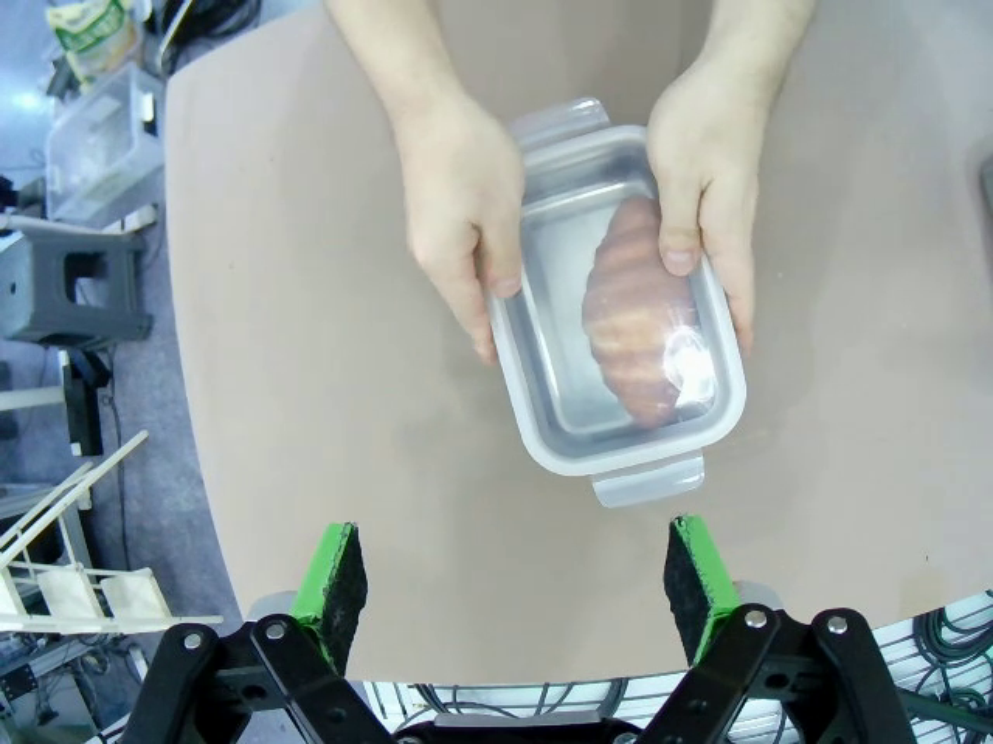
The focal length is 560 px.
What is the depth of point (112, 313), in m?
1.385
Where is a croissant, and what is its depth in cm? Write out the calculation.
Location: (636, 303)
Edges: (610, 222), (671, 417)
Size in the image = √((671 - 610)² + (417 - 222)²) = 204 px
Actual size ≈ 12.8 cm
Depth = focal length × actual size / size in the image = 560 × 12.8 / 204 = 35.1 cm
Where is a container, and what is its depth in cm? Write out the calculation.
Location: (587, 169)
Edges: (494, 331), (713, 274)
Size in the image = √((713 - 494)² + (331 - 274)²) = 226 px
Actual size ≈ 13.2 cm
Depth = focal length × actual size / size in the image = 560 × 13.2 / 226 = 32.7 cm
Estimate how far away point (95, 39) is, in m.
1.163
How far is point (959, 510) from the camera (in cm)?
31.9
